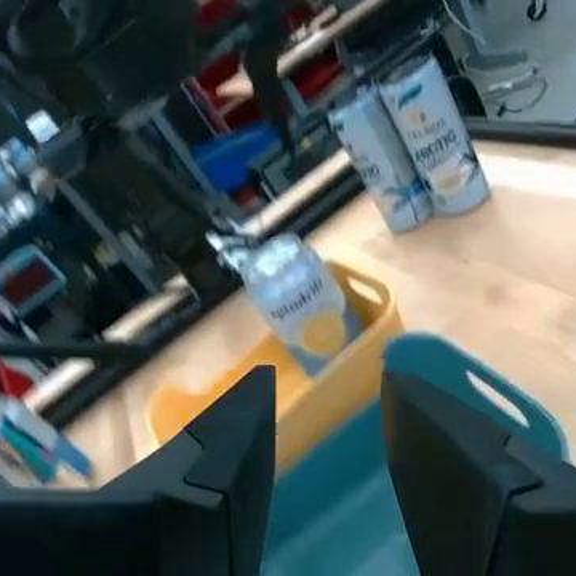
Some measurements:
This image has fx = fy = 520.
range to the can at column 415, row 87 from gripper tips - 0.425 meters
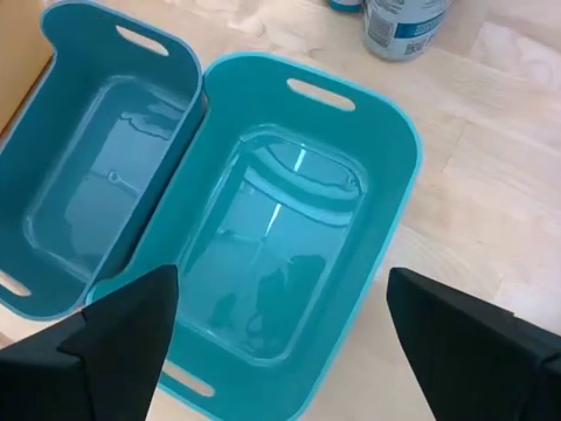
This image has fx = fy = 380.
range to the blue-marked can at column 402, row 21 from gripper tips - 0.228 meters
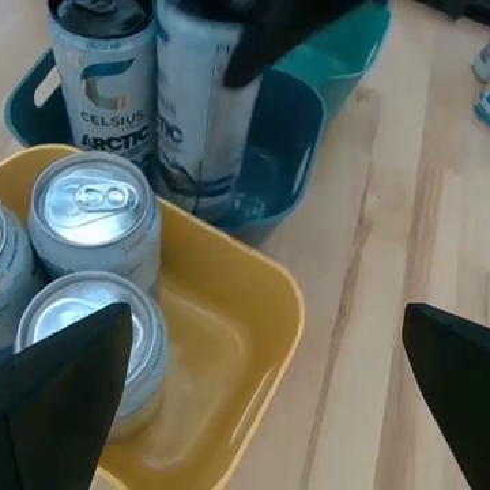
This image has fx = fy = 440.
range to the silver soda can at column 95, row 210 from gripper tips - 0.130 meters
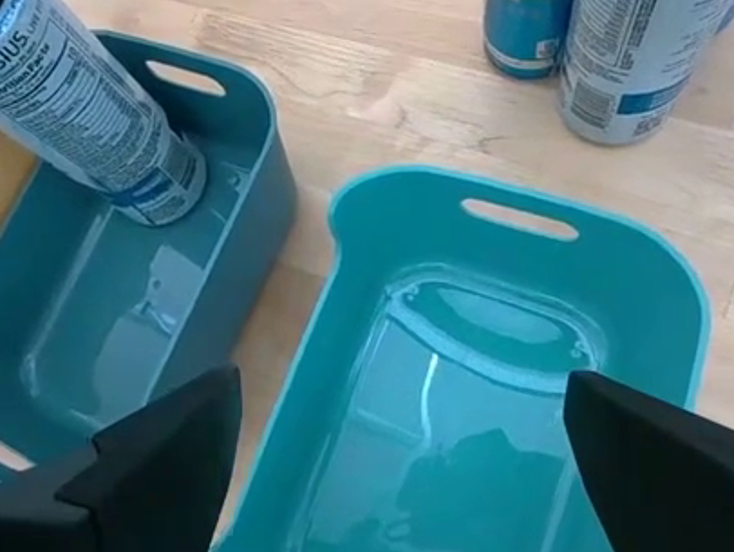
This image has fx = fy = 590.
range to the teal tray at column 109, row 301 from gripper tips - 0.271 meters
